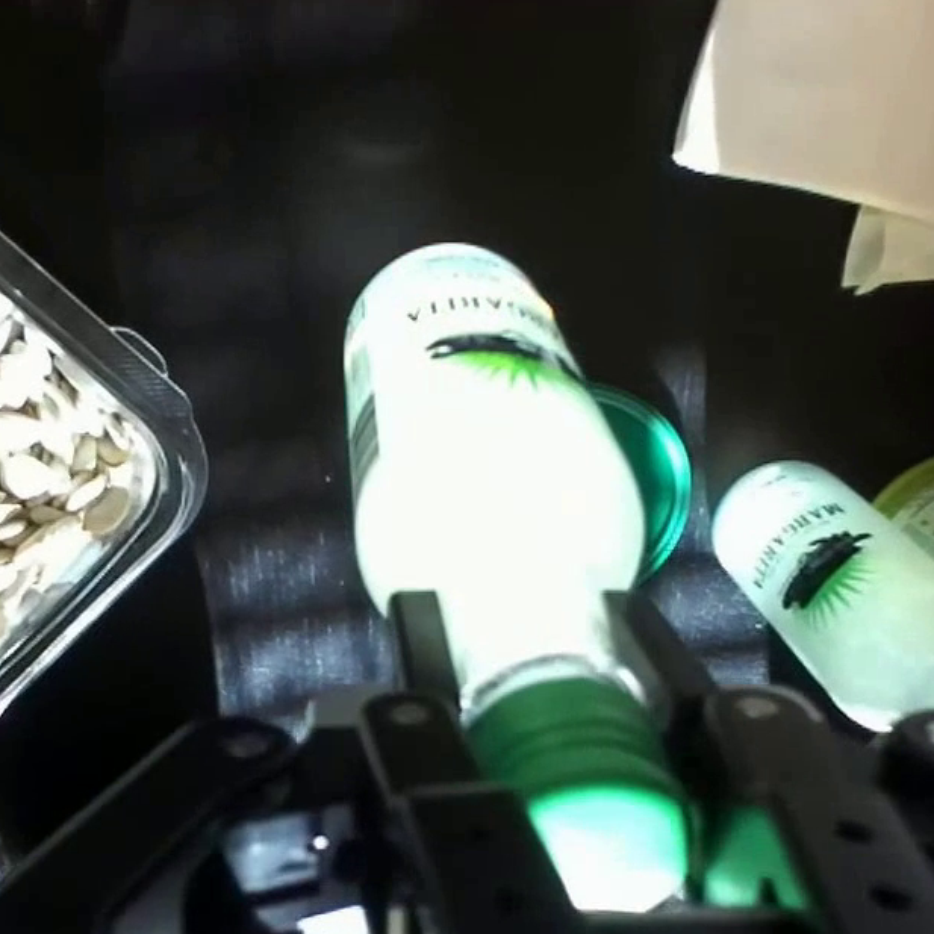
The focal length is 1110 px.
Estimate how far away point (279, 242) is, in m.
0.352
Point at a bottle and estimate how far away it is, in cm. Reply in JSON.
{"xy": [895, 630], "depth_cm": 29.8}
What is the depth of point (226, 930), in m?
0.119
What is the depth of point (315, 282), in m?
0.358
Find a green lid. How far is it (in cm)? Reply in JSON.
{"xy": [645, 433], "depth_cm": 37.7}
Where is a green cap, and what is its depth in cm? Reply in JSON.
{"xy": [565, 740], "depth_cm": 13.3}
